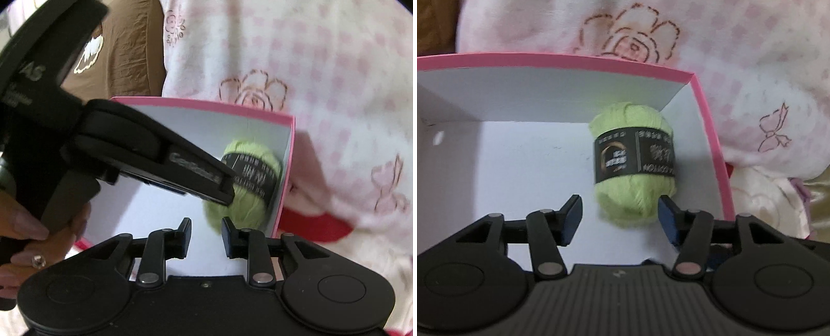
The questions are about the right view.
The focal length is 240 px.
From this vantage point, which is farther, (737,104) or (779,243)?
(737,104)

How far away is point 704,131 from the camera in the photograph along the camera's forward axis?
0.189 m

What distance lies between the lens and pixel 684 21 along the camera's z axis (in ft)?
0.586

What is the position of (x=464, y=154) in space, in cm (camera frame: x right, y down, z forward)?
(-16.6, -1.0, 20.6)

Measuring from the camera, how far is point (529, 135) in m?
0.236

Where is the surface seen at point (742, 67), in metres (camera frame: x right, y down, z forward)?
(0.128, -0.104, 0.212)

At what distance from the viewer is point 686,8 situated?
16.7 cm

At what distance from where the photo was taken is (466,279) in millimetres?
51

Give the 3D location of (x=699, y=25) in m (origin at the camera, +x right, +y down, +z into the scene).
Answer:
(0.071, -0.129, 0.180)

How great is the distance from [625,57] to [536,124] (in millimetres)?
119

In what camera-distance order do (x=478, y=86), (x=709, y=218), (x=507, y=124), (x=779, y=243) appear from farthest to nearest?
(x=507, y=124) → (x=478, y=86) → (x=709, y=218) → (x=779, y=243)

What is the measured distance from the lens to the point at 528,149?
23.2 cm

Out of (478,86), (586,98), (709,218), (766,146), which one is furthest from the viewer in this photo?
(766,146)

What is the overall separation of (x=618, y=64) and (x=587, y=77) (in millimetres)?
28

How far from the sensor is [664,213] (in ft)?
0.408

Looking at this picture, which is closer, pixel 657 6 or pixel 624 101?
pixel 657 6

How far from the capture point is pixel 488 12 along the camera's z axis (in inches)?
5.79

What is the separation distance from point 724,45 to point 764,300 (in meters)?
0.223

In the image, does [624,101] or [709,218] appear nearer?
[709,218]

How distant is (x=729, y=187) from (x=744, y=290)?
0.409ft

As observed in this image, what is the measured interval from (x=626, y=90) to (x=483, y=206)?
17.9 cm

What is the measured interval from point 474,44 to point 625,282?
0.233 metres

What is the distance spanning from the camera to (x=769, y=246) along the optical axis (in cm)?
6.9
